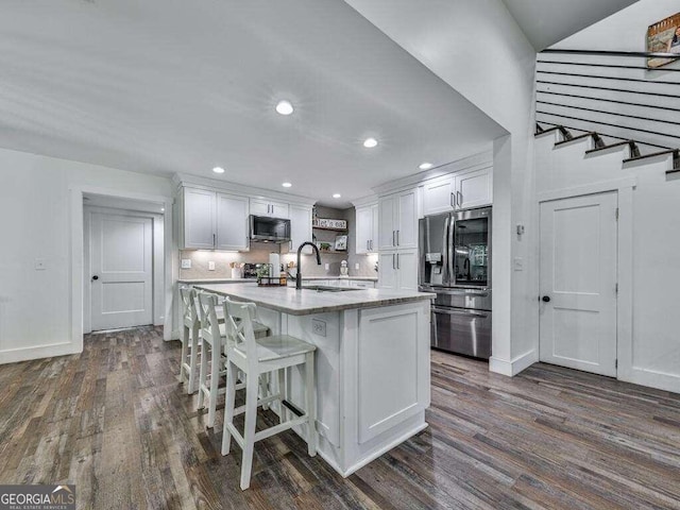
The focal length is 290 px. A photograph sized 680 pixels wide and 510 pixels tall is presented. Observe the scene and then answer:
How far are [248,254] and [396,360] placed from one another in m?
4.07

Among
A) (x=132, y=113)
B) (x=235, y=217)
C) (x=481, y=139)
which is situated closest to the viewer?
(x=132, y=113)

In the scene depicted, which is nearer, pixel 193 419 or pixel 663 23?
pixel 193 419

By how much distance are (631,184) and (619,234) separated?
472 millimetres

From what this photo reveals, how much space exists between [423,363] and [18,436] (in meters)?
2.73

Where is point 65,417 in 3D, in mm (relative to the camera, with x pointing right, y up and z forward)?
(-2030, -1198, 2168)

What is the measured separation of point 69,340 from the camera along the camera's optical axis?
3.73 meters

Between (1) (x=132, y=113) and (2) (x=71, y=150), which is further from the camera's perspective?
(2) (x=71, y=150)

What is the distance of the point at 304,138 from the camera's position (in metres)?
3.12

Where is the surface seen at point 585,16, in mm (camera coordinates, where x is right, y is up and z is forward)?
(2376, 2304, 2834)

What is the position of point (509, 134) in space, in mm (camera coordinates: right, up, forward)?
(1687, 1200, 2920)

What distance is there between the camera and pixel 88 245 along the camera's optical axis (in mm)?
4918

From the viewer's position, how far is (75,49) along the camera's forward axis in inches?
72.6

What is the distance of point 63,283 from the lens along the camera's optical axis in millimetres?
3736

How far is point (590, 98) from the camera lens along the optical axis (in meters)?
3.18

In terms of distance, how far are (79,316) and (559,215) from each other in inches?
234

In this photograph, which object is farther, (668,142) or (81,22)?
(668,142)

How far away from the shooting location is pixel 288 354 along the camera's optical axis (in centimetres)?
163

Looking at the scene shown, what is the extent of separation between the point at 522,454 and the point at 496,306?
5.12ft

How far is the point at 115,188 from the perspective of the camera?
4.09 m

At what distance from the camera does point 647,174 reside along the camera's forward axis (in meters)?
2.70

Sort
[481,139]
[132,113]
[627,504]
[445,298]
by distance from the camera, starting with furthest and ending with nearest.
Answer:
[445,298] > [481,139] > [132,113] > [627,504]

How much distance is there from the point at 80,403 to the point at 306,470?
207 centimetres
